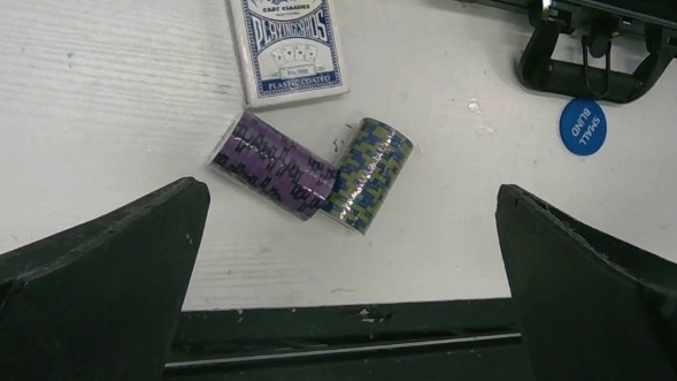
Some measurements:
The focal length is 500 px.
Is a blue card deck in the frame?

yes

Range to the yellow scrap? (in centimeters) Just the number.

can't see any yellow scrap

